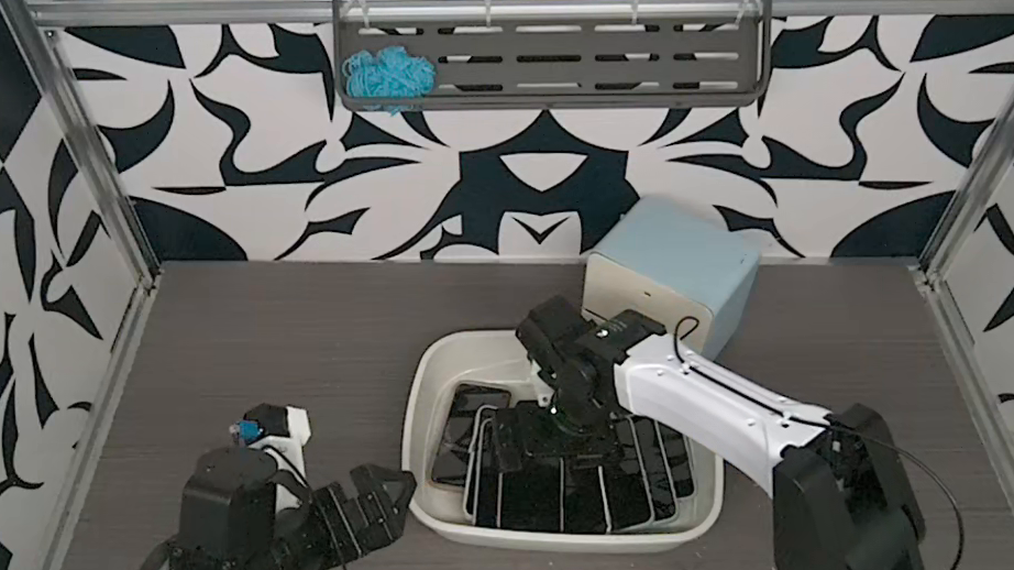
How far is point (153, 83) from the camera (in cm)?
103.0
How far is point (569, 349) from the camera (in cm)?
74.5
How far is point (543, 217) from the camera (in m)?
1.206
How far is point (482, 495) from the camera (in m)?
0.937
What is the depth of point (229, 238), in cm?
123.0
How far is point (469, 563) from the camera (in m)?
0.930
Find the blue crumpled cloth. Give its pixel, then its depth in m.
(392, 78), 0.922 m
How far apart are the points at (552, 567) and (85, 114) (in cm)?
80.1
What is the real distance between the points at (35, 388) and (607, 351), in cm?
71.0
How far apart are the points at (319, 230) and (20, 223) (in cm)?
39.1
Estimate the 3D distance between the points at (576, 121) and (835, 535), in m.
0.689
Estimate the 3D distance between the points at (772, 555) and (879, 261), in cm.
78.0
